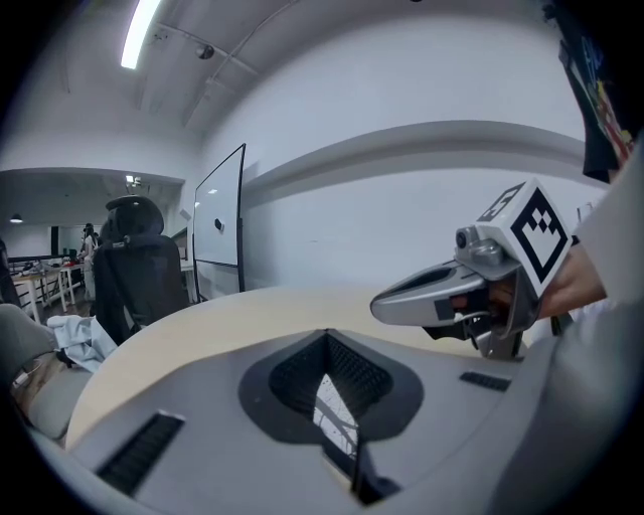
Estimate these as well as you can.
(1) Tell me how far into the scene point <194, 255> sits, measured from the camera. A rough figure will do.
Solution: Depth: 151 centimeters.
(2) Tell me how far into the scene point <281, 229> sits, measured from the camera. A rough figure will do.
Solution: Depth: 110 centimeters.
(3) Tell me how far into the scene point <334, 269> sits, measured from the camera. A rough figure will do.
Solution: Depth: 89 centimeters.
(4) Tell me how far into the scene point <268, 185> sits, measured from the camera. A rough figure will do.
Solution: Depth: 115 centimeters.
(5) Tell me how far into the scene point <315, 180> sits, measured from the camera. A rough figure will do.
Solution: Depth: 92 centimeters.
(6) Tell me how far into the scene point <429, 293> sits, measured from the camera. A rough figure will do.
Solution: Depth: 10 centimeters.
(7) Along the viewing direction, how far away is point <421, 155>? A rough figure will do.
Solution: Close to 59 centimeters.
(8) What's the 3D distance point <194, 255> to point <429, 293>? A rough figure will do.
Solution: Around 214 centimeters, point to point.
